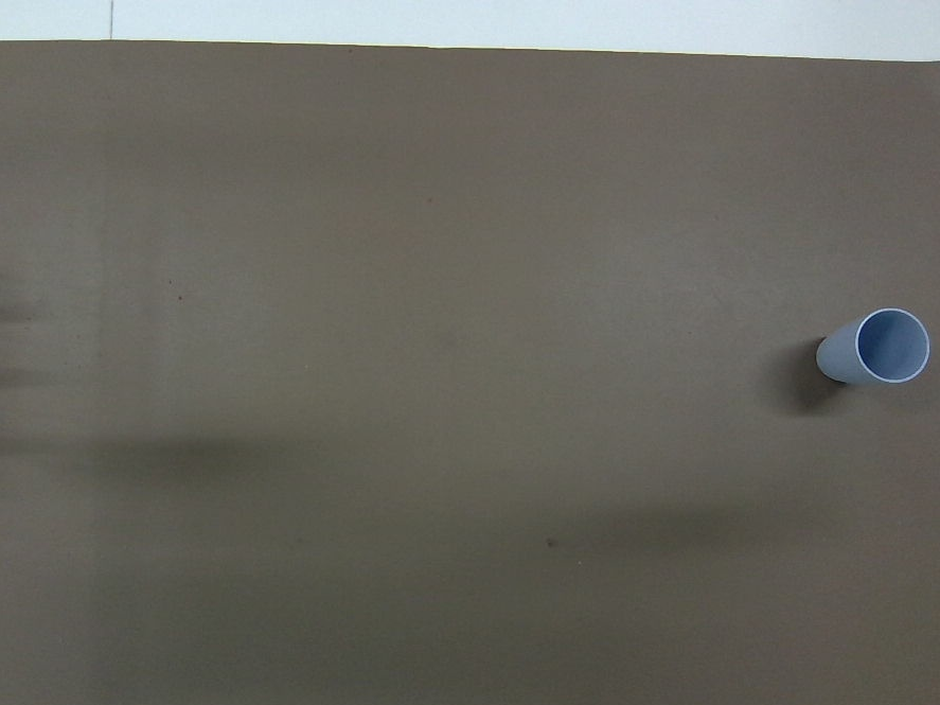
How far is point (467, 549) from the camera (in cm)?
83.8
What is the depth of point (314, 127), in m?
0.88
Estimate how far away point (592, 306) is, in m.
0.86
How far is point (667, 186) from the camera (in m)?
0.88
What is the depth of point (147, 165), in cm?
87.5
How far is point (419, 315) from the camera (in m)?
0.86
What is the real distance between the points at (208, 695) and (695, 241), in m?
0.78
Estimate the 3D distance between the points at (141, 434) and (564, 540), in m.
0.51
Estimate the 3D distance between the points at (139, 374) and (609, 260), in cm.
57.6
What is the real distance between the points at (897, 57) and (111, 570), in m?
1.12
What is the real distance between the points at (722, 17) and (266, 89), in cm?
56.8
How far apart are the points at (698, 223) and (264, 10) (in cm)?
59.3
